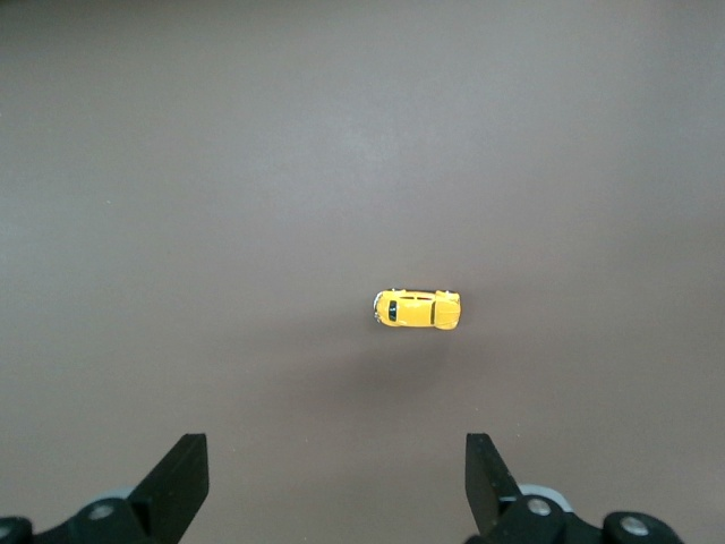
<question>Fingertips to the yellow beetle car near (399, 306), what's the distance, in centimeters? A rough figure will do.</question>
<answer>39 centimeters.</answer>
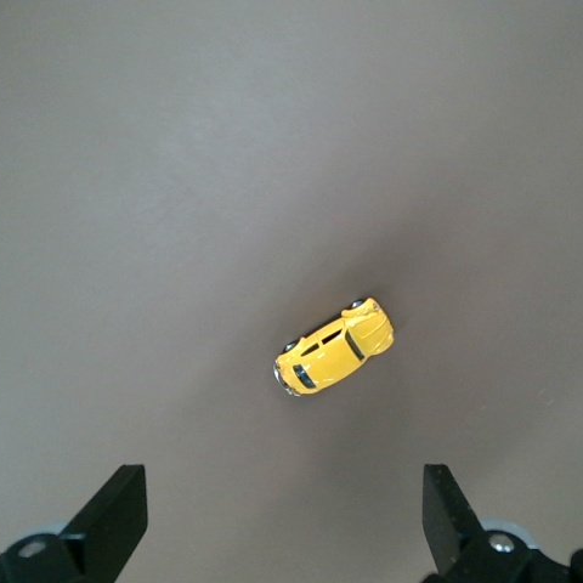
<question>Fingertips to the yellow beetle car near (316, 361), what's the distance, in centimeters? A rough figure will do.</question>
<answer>23 centimeters.</answer>
